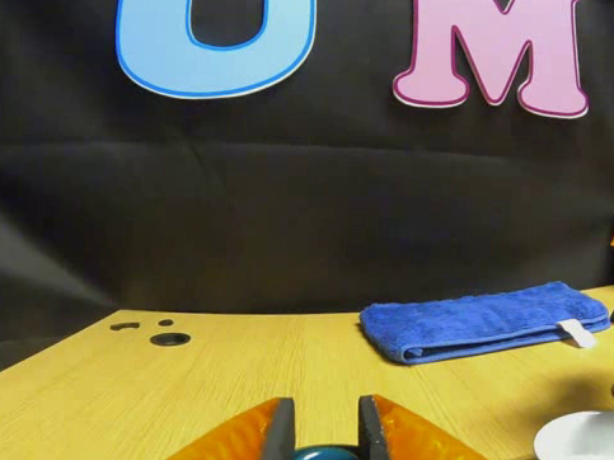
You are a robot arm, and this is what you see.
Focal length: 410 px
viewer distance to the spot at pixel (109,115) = 52 centimetres.
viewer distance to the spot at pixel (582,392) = 29 centimetres.
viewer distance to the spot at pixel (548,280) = 67 centimetres.
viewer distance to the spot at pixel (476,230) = 63 centimetres.
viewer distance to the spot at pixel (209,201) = 58 centimetres.
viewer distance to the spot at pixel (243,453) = 10 centimetres.
